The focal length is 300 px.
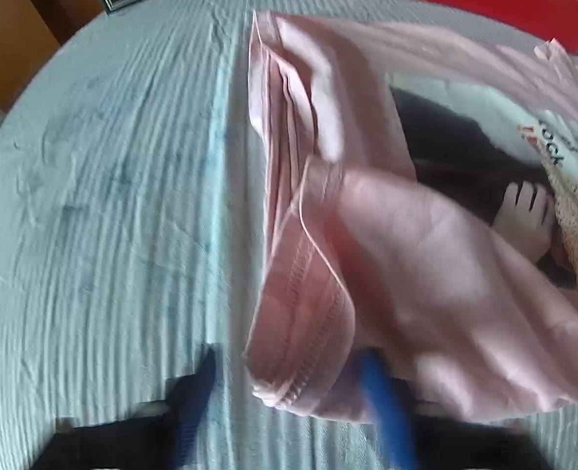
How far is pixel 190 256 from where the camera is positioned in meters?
0.18

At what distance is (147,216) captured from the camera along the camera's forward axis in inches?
7.75

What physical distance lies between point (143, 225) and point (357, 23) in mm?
306

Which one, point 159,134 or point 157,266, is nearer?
point 157,266

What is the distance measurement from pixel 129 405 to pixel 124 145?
0.21 m

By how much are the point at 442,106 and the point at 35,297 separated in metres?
0.37

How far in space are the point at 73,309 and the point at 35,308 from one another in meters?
0.05

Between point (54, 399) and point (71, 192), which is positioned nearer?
point (54, 399)

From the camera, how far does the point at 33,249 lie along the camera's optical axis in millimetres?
198

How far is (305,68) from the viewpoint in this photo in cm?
21.3

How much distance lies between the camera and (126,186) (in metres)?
0.21

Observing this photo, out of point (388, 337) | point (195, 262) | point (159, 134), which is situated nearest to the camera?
point (388, 337)

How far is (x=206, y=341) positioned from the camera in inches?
6.34

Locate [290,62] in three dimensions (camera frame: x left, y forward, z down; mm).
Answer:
(-2, 219, -143)

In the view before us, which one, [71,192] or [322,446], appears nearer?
[322,446]

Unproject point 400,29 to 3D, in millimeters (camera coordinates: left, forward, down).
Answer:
(-126, 272, -242)

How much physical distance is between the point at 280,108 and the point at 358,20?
0.20m

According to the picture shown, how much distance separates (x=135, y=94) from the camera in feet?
0.84

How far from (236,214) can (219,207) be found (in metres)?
0.01

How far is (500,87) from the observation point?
233 mm

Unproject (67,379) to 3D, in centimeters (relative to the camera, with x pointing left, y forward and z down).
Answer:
(15.9, 15.4, 9.6)

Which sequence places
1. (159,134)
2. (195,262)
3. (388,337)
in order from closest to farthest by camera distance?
(388,337) → (195,262) → (159,134)

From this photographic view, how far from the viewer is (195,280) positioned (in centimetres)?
17.6
